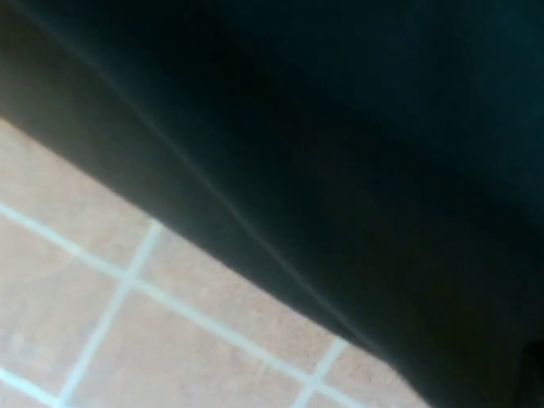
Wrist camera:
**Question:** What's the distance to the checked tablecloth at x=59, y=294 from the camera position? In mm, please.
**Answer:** 157

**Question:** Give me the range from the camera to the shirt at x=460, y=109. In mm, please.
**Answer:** 129

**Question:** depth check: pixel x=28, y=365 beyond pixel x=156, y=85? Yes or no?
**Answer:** Yes.

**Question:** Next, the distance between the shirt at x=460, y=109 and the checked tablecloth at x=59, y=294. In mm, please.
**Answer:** 92

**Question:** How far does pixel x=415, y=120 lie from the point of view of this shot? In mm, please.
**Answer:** 131

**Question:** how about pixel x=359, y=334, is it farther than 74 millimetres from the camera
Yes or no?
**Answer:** Yes.

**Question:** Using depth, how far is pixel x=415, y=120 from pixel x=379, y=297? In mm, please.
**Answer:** 36

